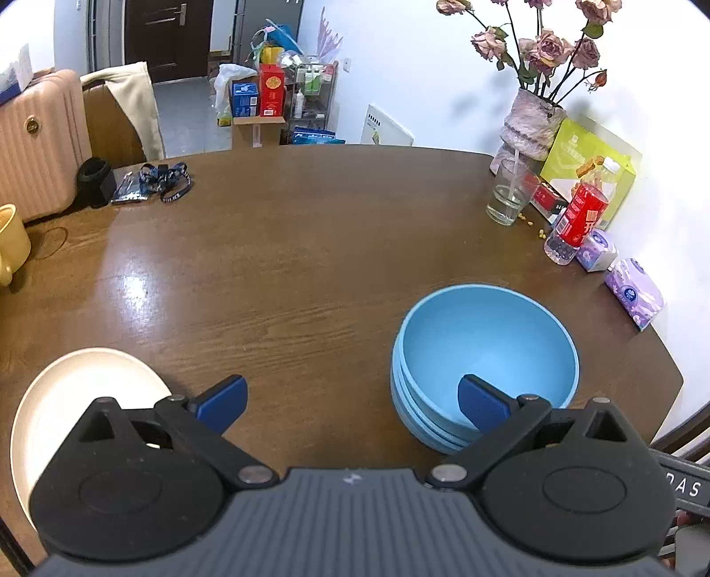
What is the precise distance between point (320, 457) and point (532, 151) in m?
0.743

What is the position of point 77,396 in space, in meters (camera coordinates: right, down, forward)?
(-0.264, 0.096, 0.222)

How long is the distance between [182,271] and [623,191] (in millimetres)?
788

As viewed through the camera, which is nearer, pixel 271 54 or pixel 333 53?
pixel 333 53

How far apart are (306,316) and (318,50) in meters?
2.252

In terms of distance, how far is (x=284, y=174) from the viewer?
0.546m

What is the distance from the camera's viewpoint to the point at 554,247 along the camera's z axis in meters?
0.527

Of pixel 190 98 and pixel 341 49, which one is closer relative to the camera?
pixel 341 49

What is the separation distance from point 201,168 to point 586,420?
0.625 metres

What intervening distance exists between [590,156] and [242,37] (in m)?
2.829

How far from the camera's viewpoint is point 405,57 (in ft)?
3.623

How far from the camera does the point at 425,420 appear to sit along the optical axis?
0.213m

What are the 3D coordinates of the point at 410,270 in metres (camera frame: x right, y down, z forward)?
(0.075, -0.034, 0.440)

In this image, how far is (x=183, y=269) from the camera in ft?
1.212

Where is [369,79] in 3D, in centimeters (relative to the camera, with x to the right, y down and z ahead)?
(7.6, -108.0, 139.8)

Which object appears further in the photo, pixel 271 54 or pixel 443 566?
pixel 271 54

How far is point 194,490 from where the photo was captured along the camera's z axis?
0.049 m

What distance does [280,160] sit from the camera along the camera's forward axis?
0.580 meters

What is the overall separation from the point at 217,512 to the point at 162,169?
57.2 cm

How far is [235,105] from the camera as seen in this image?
1.582 metres

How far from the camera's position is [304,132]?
6.012 feet

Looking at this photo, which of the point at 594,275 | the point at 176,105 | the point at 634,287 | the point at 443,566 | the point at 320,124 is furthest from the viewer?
the point at 176,105

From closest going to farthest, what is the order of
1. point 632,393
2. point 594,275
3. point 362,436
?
1. point 362,436
2. point 632,393
3. point 594,275
